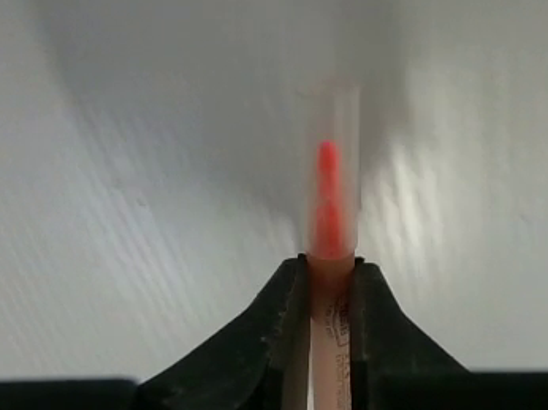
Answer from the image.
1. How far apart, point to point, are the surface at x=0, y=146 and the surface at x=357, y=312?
9.7cm
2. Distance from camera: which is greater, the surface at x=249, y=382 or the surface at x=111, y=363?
the surface at x=111, y=363
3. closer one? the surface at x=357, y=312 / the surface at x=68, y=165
the surface at x=357, y=312
